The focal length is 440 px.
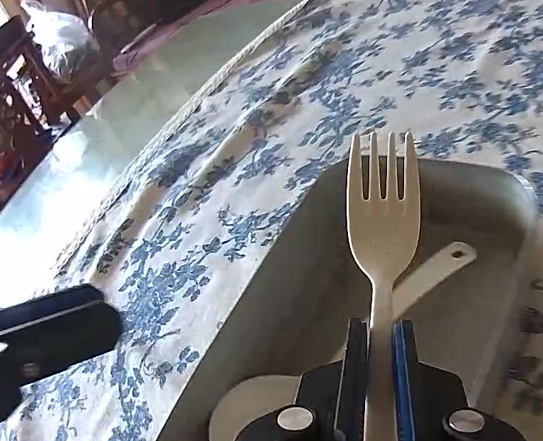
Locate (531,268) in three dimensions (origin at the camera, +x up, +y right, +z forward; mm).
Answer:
(-26, 138, 203)

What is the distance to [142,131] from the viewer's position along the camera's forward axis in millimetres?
579

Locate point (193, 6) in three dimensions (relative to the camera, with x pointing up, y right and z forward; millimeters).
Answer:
(866, -360, 1640)

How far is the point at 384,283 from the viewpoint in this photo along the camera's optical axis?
0.428 feet

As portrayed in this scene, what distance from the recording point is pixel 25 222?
0.603 meters

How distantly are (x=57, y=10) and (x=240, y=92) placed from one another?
1.803 metres

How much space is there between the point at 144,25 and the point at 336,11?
1.347m

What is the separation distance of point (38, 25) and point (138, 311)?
1.924m

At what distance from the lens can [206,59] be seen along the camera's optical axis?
2.199 ft

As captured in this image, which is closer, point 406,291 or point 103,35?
point 406,291

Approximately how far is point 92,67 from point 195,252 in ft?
5.345

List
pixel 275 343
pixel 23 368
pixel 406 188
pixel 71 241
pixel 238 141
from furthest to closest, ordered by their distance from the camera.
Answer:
pixel 71 241, pixel 238 141, pixel 275 343, pixel 406 188, pixel 23 368

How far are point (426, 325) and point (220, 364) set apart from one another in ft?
0.351

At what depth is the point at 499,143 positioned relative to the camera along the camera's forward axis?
27.4 centimetres

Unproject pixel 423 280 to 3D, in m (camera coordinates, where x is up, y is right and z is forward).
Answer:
(-0.030, 0.075, 0.207)

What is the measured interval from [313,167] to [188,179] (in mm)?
138

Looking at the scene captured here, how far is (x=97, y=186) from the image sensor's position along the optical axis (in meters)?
0.535

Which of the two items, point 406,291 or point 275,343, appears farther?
point 275,343

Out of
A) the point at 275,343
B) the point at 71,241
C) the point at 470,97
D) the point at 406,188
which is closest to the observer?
the point at 406,188

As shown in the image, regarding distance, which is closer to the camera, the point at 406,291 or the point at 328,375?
the point at 328,375

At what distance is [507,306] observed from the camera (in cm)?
14.8

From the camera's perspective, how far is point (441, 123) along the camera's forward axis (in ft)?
1.031

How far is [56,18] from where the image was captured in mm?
1672
